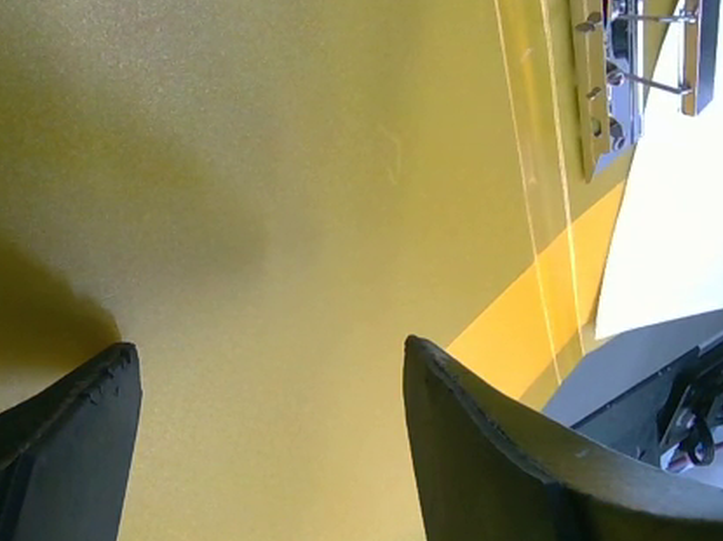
> Relative to the gripper, is the paper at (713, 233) on the left?
a) Yes
b) No
b
> Find the depth of the paper.
a) 12.6 inches
b) 5.9 inches
a
